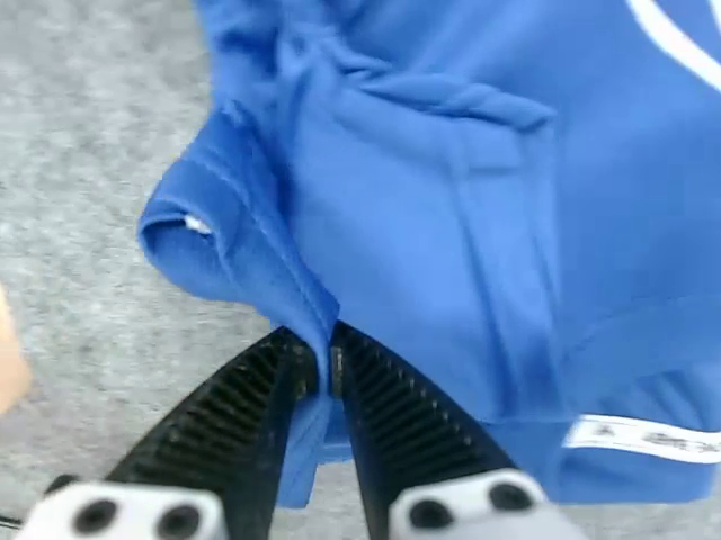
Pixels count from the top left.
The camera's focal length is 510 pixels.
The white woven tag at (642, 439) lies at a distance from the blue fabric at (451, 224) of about 10.0 cm.
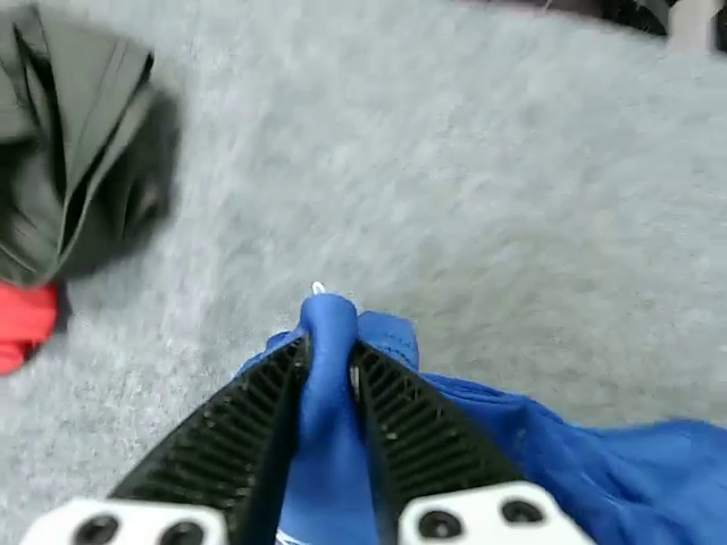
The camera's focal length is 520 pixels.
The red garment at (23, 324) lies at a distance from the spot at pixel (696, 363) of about 34.0 cm.
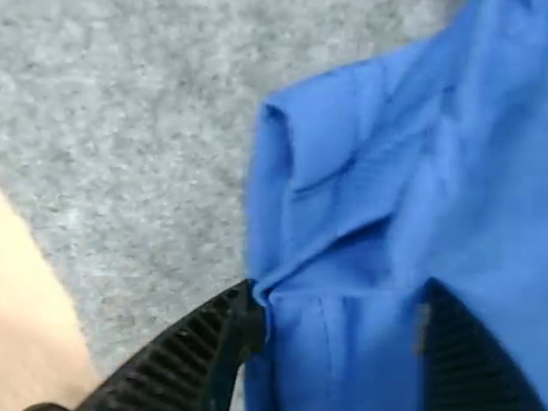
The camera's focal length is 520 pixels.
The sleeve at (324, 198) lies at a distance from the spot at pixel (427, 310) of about 3.3 cm.
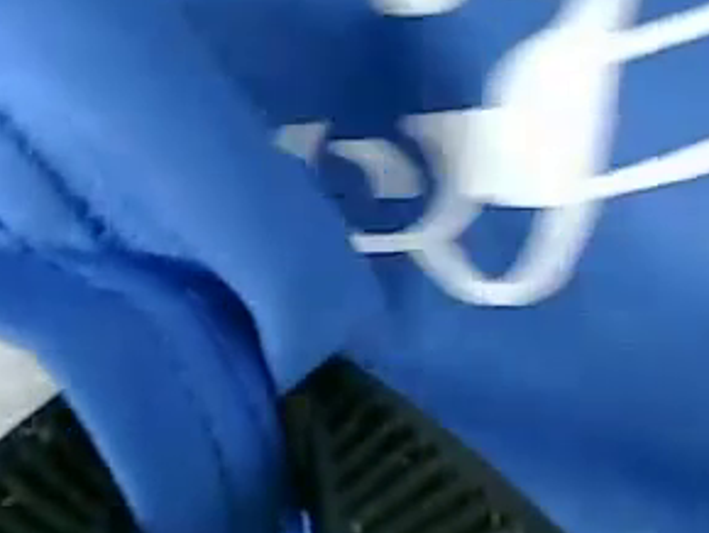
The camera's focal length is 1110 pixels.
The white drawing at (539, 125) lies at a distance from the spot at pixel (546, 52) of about 0.9 cm.
